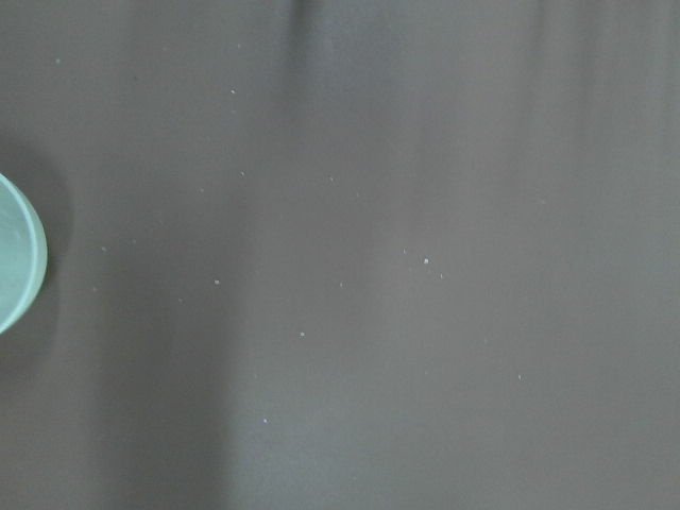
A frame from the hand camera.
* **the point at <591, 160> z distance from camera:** 416 mm
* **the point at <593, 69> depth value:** 419 mm
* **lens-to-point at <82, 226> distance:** 375 mm
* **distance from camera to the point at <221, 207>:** 385 mm
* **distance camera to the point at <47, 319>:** 370 mm
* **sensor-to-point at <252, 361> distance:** 384 mm
